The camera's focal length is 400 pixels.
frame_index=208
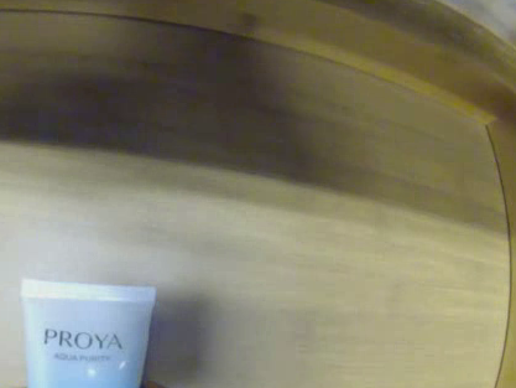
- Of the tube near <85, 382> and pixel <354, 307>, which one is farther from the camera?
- pixel <354, 307>
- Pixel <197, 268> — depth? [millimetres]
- approximately 152 mm
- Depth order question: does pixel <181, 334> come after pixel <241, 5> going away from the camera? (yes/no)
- no
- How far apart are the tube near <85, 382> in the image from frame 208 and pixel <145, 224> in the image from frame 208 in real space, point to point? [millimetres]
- approximately 74 mm
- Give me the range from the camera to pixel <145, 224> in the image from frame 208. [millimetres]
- approximately 151 mm
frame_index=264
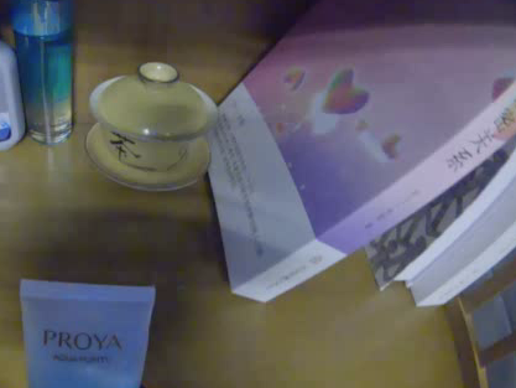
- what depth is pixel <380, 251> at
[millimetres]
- approximately 279 mm
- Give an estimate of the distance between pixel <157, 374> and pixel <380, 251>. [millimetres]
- approximately 182 mm
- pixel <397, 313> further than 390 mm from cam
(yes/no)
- no
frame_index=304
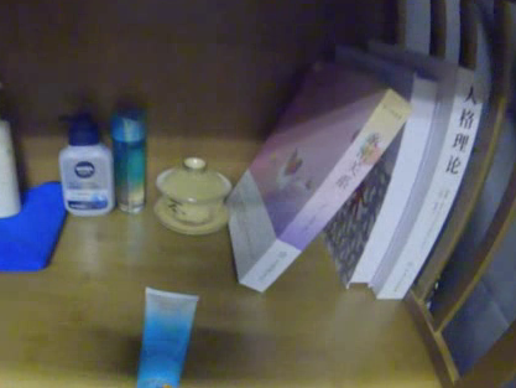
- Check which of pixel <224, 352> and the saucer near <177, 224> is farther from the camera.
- the saucer near <177, 224>
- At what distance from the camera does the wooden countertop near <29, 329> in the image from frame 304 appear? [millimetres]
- approximately 276 mm
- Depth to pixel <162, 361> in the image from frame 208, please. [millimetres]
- approximately 133 mm
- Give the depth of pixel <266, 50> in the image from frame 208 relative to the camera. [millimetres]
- approximately 219 mm
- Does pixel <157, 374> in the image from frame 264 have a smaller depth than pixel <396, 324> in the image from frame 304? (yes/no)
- yes
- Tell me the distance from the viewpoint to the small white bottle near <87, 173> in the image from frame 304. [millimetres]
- approximately 413 mm
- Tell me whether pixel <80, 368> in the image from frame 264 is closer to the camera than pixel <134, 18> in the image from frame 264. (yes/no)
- yes
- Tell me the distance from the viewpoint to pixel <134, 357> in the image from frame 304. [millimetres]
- approximately 280 mm
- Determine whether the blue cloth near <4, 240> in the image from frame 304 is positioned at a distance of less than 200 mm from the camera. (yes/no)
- no
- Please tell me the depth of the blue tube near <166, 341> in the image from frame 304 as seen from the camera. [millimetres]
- approximately 274 mm
